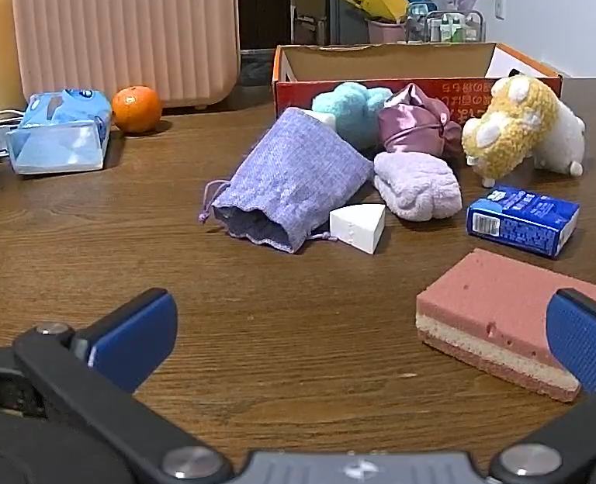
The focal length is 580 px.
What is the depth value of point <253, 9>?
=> 4734 millimeters
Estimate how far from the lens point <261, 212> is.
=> 442 millimeters
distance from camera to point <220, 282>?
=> 393 millimeters
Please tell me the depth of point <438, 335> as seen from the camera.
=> 312 millimeters
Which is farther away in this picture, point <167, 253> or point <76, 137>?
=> point <76, 137>
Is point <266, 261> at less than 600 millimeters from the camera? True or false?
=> true
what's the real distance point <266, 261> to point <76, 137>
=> 276 millimeters
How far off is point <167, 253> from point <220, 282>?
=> 61 millimeters
